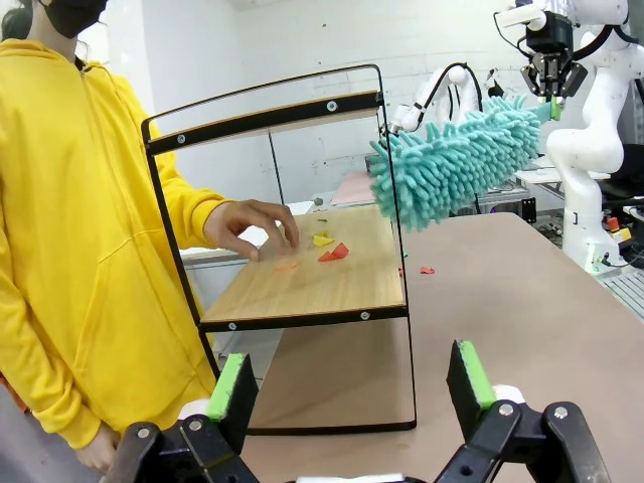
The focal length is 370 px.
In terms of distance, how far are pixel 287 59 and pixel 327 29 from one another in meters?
0.507

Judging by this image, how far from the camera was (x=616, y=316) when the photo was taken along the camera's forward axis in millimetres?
442

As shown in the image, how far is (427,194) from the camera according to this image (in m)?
0.373

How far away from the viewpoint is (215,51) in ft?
8.418

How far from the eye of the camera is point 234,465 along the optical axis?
0.079 meters

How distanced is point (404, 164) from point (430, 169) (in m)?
0.030

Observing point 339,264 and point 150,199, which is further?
point 150,199

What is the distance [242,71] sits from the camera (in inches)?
123.22

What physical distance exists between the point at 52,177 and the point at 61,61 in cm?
19.9

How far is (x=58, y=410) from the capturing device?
1.161ft

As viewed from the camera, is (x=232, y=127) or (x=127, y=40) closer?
(x=232, y=127)

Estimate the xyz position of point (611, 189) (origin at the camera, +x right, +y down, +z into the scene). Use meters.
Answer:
(2.110, -0.419, 2.041)

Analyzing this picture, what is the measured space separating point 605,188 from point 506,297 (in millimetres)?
2378

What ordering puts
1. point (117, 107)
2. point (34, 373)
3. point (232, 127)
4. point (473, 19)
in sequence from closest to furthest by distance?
point (232, 127)
point (34, 373)
point (117, 107)
point (473, 19)

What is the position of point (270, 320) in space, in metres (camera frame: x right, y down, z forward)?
(-0.048, 0.068, 0.330)

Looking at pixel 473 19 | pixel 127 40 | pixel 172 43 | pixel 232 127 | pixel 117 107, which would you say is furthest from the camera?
pixel 473 19

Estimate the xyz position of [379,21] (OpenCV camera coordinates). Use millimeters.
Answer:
(568, -2226, 3095)

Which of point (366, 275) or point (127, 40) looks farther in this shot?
point (127, 40)

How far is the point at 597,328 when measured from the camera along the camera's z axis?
17.06 inches

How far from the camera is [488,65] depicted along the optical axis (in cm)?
311.5

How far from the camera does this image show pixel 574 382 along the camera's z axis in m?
0.355

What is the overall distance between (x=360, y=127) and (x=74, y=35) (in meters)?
3.277

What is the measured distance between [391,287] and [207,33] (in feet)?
9.300
